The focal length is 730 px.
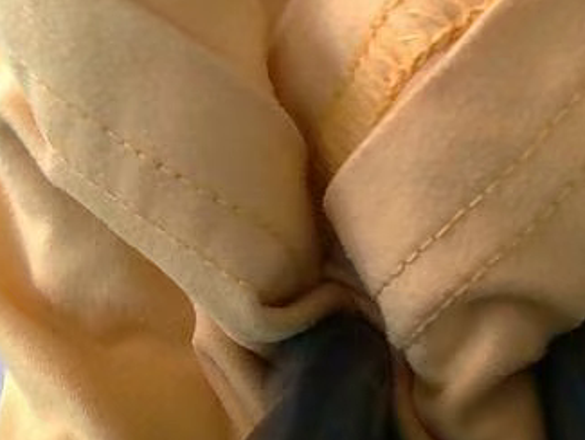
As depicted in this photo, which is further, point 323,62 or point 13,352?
point 13,352

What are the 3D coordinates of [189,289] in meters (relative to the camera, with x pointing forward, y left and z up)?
(0.081, 0.011, -0.008)

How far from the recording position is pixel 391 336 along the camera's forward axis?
0.073 m

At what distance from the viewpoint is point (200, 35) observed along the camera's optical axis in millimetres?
75

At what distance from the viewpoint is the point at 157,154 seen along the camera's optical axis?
0.075 metres

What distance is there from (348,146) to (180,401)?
0.041 m

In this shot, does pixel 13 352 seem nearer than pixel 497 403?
No

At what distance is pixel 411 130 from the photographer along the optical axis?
2.67 inches

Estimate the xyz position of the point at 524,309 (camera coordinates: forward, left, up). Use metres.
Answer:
(0.068, -0.022, -0.008)

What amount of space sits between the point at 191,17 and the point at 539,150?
0.116 ft

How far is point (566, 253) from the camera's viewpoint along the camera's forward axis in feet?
0.219

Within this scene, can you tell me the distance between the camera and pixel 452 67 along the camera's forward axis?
2.50 inches

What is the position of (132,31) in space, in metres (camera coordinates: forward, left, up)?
(0.073, 0.014, 0.017)

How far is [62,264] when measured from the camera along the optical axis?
10.0cm

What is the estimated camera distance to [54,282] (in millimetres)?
101

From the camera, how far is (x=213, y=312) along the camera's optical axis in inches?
3.19

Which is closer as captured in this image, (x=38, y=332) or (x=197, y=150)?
(x=197, y=150)

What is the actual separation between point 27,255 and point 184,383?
0.088 feet

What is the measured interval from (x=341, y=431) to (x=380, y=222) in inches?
0.79
